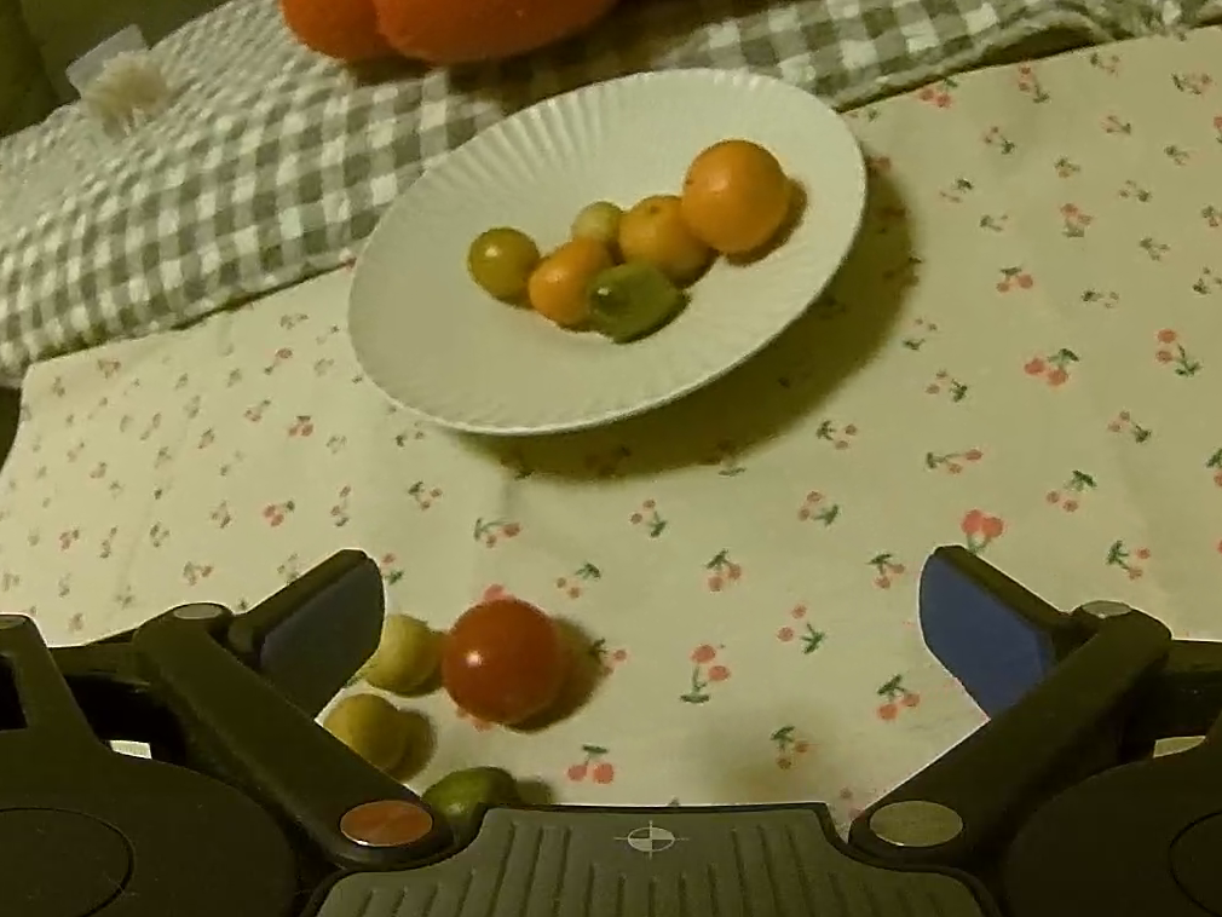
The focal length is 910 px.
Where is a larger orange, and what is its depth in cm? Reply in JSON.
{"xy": [736, 197], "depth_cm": 31.5}
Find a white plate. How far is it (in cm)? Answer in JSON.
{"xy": [454, 355], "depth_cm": 33.5}
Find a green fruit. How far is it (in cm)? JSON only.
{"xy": [635, 295], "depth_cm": 32.3}
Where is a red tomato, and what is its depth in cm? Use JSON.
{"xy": [501, 650], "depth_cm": 23.5}
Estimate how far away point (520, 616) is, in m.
0.243
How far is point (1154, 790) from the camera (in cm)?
5.5
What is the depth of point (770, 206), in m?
0.316
